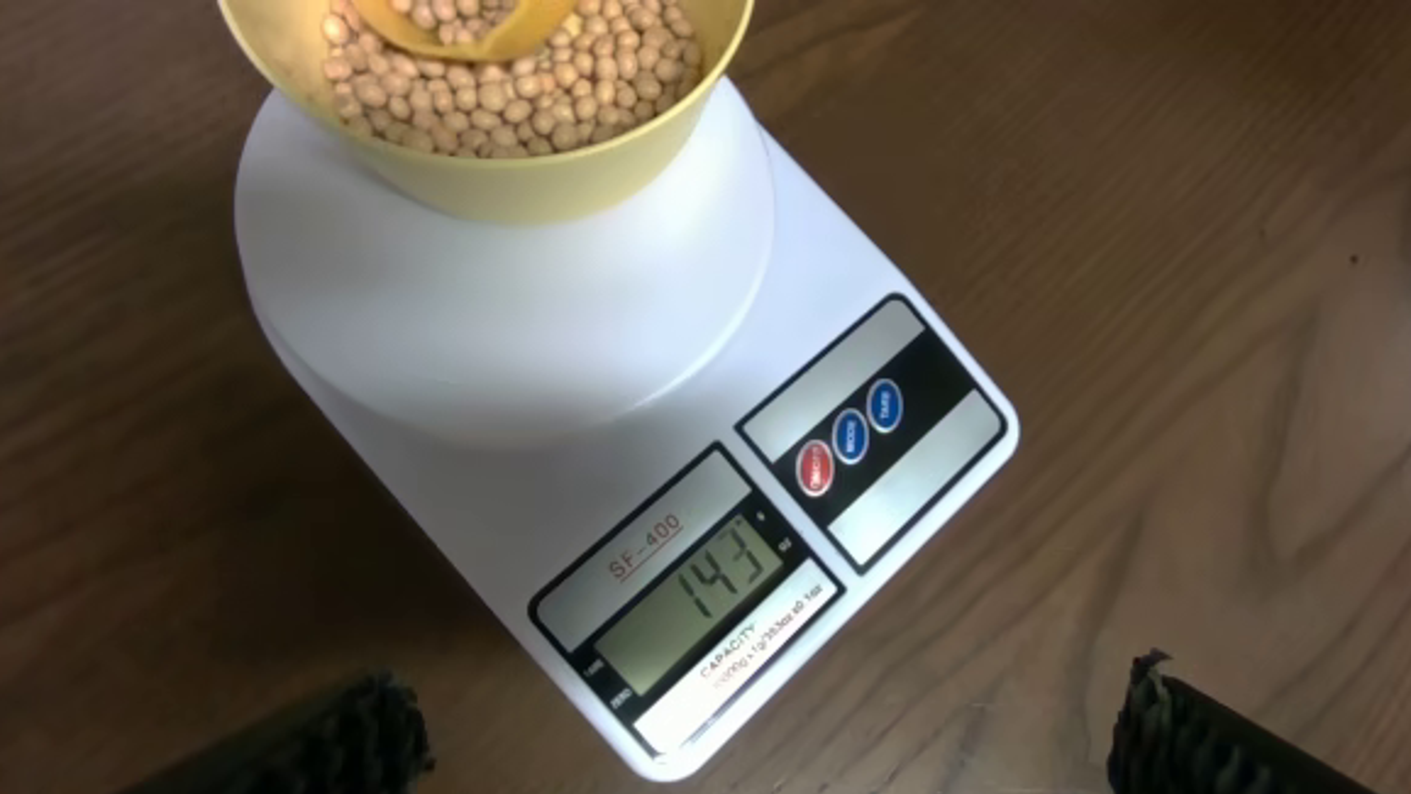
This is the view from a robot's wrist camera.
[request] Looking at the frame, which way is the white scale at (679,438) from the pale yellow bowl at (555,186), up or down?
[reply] Down
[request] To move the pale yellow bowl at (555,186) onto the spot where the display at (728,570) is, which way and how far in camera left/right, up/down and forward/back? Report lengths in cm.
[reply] Right by 3.5cm / down by 9.0cm / forward by 4.4cm
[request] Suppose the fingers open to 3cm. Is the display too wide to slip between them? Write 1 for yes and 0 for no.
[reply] 0
